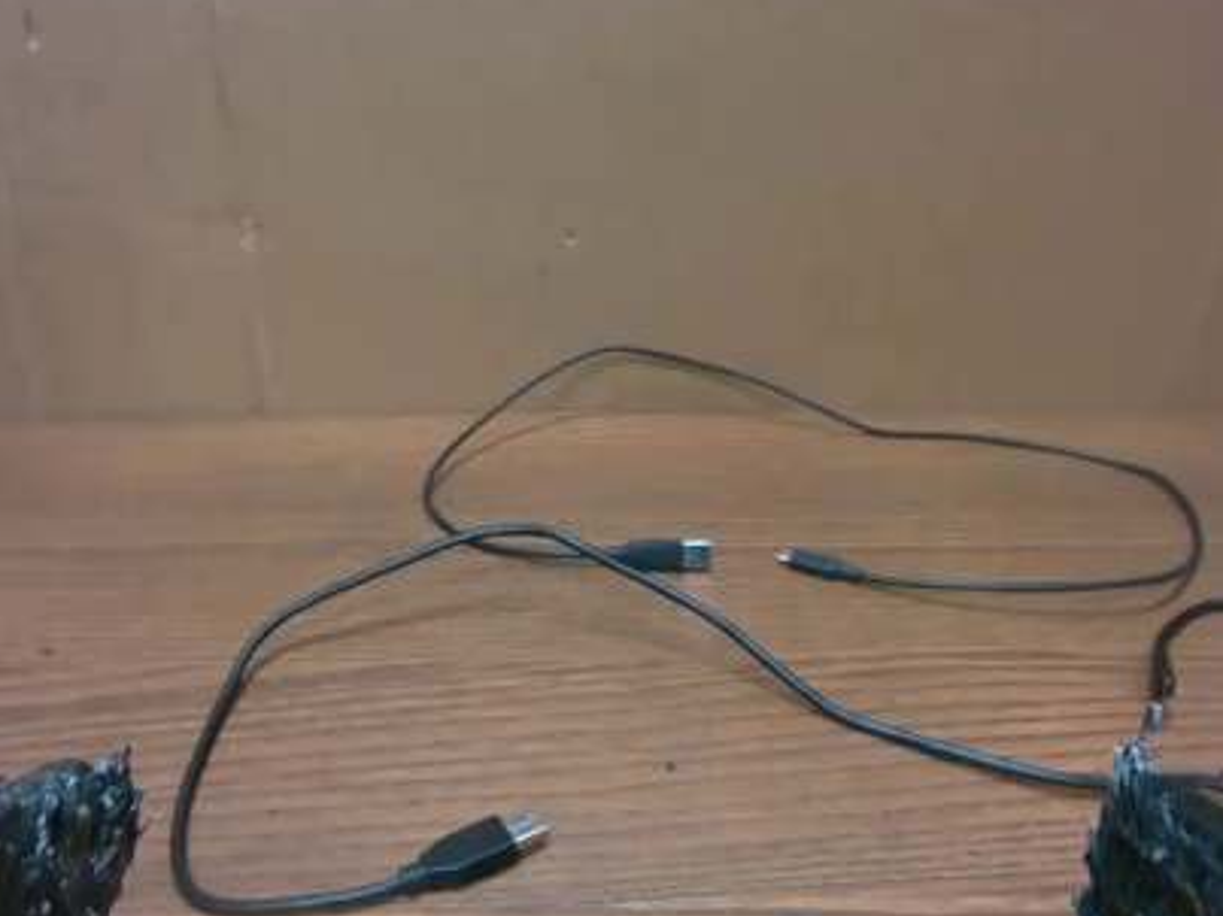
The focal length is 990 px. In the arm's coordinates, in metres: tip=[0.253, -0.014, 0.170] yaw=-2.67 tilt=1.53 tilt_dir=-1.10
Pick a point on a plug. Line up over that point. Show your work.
Plug: pixel (493, 838)
Going straight down, the gripper lands: below the image
Gap right in the image ≈ -0.038 m
Gap up in the image ≈ 0.153 m
Image right, in the arm's axes = (cos(yaw), sin(yaw)) = (cos(-2.67), sin(-2.67)) = (-0.891, -0.454)
Image up, in the arm's axes = (-sin(yaw), cos(yaw)) = (0.454, -0.891)
Move = gap right * image right + gap up * image up = -0.038 * (-0.891, -0.454) + 0.153 * (0.454, -0.891) = (0.103, -0.119) m
Goal = tip + move = (0.253, -0.014) + (0.103, -0.119) = (0.356, -0.133) m
Length of the move = sqrt(0.103^2 + (-0.119)^2) = 0.157 m
Lined up already (within 0.02 m)? 0.157 >= 0.02, so no
